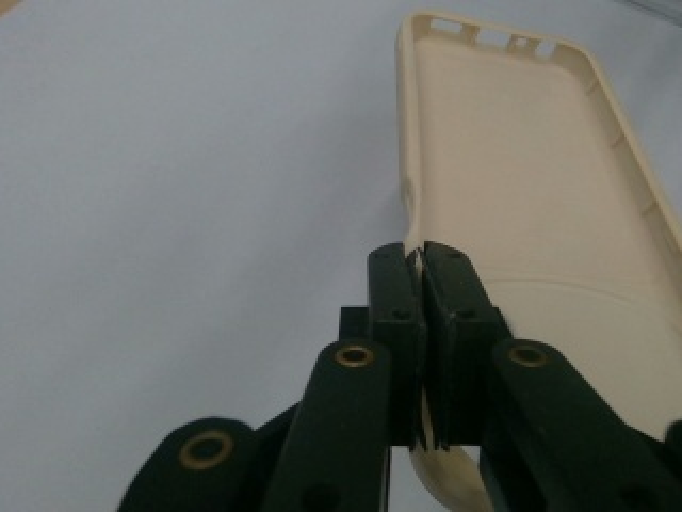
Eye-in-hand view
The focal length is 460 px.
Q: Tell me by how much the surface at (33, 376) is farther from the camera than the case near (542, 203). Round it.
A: 2 in
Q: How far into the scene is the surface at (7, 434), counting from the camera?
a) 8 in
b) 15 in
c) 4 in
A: a) 8 in
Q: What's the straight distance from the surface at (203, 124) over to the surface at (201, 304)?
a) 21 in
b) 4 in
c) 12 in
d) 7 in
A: b) 4 in
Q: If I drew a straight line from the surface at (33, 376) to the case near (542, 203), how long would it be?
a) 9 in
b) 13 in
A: a) 9 in
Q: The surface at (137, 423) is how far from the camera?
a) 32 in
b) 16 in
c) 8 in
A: c) 8 in
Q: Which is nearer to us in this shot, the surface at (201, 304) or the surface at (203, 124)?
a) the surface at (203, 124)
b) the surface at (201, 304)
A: b) the surface at (201, 304)
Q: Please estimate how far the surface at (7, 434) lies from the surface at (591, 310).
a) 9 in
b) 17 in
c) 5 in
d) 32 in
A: a) 9 in
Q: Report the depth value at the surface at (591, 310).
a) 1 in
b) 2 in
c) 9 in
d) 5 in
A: d) 5 in
